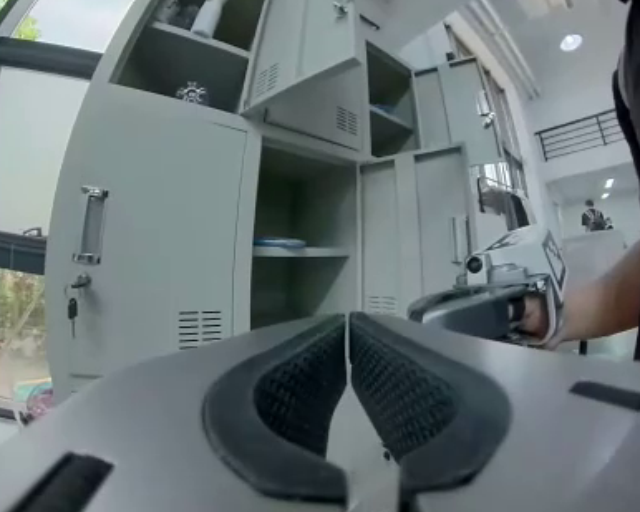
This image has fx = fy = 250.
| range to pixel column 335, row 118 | 21.0 inches |
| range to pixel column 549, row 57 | 114.8 inches |
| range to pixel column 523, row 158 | 155.3 inches |
